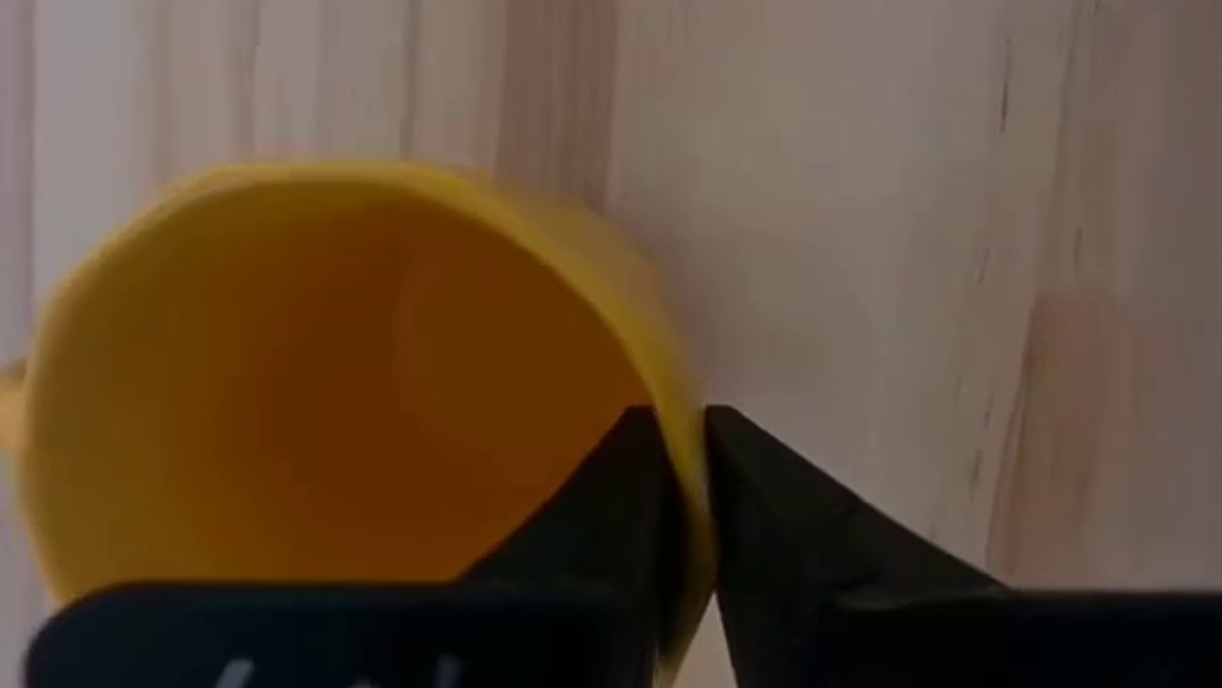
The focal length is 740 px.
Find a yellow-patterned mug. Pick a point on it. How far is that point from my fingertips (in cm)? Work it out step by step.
Where the fingertips would meet: pixel (693, 449), depth ≈ 11.0 cm
Yellow-patterned mug: pixel (348, 348), depth ≈ 16.6 cm
Ahead = object depth − fingertip depth = 16.6 − 11.0 = 5.6 cm
Right of the fingertips ≈ -7.2 cm
Down from the fingertips ≈ -1.3 cm
Straight-line distance = √(ahead² + right² + down²) = √(5.6² + (-7.2)² + (-1.3)²) = 9.2 cm
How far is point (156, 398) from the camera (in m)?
0.116
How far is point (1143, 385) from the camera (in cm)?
18.9
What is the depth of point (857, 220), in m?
0.186
